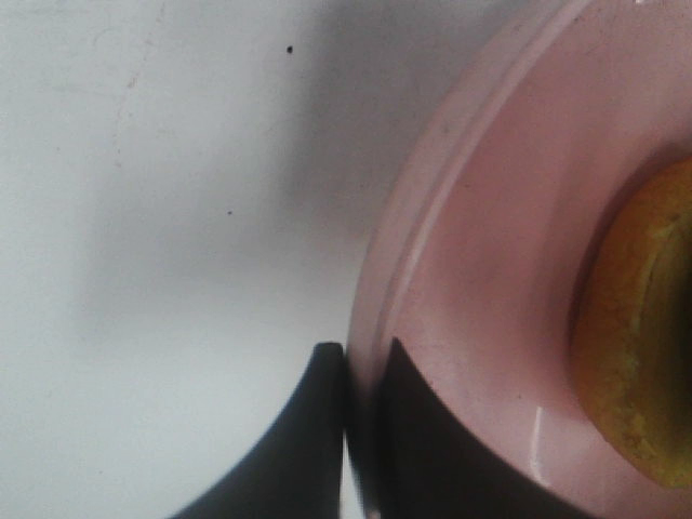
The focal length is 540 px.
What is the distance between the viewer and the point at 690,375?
136mm

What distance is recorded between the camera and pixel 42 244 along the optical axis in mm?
138

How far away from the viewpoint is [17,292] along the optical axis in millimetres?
140

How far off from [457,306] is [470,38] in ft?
0.242

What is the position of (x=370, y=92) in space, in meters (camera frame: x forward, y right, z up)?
(0.144, 0.006, 0.039)

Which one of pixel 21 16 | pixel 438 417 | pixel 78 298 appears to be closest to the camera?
pixel 438 417

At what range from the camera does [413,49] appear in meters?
0.144

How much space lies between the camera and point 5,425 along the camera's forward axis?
151mm

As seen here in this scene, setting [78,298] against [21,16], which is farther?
[78,298]

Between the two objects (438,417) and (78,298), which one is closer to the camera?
(438,417)

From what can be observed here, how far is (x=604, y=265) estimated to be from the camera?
13.9cm

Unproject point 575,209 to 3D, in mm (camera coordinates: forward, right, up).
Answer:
(137, 58, 8)

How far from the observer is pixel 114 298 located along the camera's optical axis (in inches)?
5.88

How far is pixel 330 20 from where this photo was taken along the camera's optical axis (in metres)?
0.137

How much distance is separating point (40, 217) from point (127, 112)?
34 mm

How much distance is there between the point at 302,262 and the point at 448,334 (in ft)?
0.158

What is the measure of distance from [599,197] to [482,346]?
1.89 inches

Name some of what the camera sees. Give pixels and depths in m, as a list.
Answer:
- plate (476,239): 0.129 m
- burger (638,325): 0.130 m
